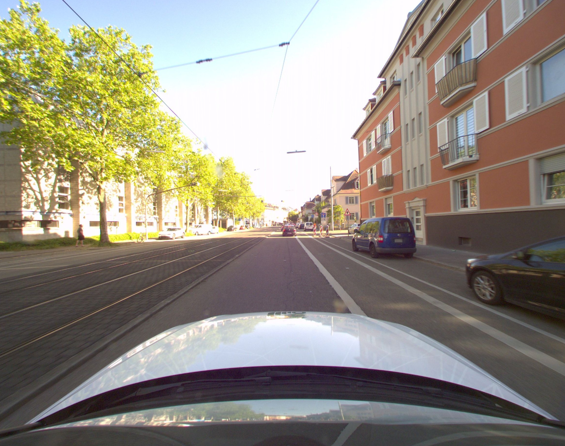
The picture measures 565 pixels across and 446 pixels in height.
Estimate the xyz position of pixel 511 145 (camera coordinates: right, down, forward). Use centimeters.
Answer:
(826, -276, 847)

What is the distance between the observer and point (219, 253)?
39.3 ft

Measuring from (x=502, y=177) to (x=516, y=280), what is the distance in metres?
7.26

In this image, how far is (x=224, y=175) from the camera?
49.9 m

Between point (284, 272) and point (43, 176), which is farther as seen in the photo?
point (43, 176)

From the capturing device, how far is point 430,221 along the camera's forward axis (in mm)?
13356

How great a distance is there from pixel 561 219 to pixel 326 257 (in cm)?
742

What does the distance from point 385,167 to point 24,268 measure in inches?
868

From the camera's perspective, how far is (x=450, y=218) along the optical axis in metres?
11.8

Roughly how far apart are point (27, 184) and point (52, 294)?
2083 cm

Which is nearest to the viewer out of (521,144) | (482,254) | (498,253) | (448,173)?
(498,253)

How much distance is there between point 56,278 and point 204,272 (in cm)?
407

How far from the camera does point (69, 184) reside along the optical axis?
22575 millimetres

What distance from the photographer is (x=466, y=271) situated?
4.98 meters

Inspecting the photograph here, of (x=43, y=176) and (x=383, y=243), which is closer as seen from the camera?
(x=383, y=243)

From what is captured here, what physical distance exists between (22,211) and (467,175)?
29.5m

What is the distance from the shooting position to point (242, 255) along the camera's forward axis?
11.6m

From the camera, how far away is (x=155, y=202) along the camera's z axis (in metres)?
37.2

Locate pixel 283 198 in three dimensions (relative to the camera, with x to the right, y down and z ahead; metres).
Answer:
(0.13, -4.59, 44.24)

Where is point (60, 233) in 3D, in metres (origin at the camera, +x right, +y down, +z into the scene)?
(-20.08, 0.92, 21.46)

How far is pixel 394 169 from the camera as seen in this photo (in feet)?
58.0

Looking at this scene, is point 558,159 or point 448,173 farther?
point 448,173

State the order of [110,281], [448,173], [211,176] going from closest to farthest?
[110,281]
[448,173]
[211,176]
